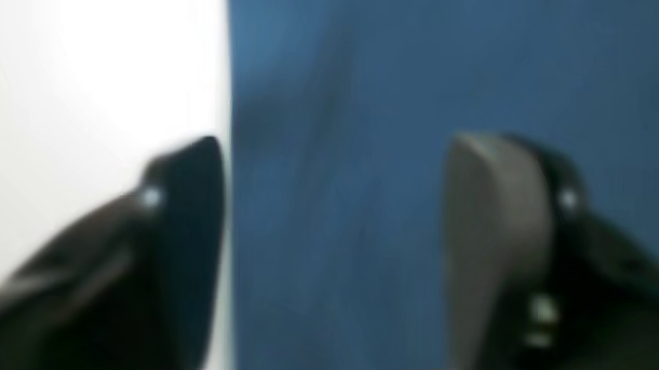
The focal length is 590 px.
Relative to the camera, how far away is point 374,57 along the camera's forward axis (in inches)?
8.41

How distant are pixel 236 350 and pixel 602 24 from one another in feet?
0.591

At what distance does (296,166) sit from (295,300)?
4.6cm

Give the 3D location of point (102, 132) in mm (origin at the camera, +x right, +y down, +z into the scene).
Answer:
(-76, -18, 201)

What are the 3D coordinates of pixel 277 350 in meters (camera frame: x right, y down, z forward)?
(-0.017, 0.054, 0.190)

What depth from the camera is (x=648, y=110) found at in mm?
219

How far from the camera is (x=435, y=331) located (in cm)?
19.6

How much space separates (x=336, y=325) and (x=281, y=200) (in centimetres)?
4.6

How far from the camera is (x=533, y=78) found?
0.217 meters

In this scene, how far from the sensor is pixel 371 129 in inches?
8.19

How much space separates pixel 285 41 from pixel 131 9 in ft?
0.180

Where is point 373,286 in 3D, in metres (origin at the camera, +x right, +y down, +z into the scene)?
(0.015, 0.035, 0.197)

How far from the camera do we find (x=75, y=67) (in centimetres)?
20.4

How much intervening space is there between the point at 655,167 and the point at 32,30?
22.6cm

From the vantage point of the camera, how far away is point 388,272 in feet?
0.651

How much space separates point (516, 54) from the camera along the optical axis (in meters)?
0.219

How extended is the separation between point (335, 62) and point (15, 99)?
10.9cm

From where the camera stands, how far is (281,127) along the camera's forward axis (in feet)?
0.674
